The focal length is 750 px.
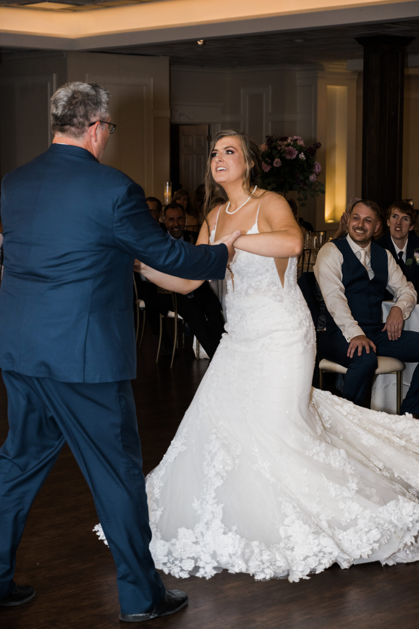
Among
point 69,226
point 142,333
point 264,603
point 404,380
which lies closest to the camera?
point 69,226

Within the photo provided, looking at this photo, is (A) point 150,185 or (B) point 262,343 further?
(A) point 150,185

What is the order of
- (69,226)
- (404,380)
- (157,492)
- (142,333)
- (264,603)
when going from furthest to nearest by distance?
(142,333) → (404,380) → (157,492) → (264,603) → (69,226)

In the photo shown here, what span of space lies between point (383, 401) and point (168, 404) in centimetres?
145

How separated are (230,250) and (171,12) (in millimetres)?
6824

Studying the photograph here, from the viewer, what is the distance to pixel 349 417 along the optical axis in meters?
3.46

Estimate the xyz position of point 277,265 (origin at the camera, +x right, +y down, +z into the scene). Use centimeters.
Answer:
(29, -20, 312)

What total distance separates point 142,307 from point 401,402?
3184mm

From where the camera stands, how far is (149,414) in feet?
16.1

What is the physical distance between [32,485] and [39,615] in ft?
1.43

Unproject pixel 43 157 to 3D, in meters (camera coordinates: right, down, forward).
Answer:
(-0.50, -0.47, 2.23)

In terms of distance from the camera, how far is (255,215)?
10.2 ft

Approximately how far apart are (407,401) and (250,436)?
1971 mm

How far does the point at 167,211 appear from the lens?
690 centimetres

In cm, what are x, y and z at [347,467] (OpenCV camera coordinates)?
(55, 61, 299)

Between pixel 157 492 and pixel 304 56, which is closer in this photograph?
pixel 157 492

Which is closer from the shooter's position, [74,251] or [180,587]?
[74,251]

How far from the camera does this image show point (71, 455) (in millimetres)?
4098

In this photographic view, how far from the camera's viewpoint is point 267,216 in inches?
120

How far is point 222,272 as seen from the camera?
2.43 metres

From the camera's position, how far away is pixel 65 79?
32.3 ft

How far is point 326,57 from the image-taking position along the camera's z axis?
10.8 metres

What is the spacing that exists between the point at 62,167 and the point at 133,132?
28.8 ft
